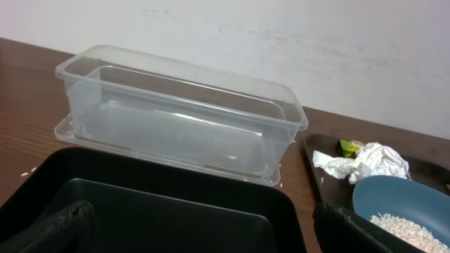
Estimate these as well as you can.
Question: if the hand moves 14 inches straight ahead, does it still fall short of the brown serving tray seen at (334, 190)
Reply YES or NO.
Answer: NO

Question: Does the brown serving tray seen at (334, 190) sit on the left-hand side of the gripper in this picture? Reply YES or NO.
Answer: NO

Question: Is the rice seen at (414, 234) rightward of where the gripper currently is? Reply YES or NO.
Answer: YES

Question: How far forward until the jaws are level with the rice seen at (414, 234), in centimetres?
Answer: The approach-axis offset between the TCP and the rice seen at (414, 234) is 15.6 centimetres.

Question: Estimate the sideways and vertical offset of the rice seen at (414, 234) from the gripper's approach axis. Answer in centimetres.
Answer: In the end effector's frame, pointing the fingers straight at the rice seen at (414, 234) calls for a shift of 27.1 centimetres right and 19.4 centimetres down.

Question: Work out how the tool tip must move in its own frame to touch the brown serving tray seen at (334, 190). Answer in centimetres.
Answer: Using the gripper's own axes, the move from the fingertips to the brown serving tray seen at (334, 190) is 19.3 centimetres right, 17.8 centimetres down and 22.0 centimetres forward.

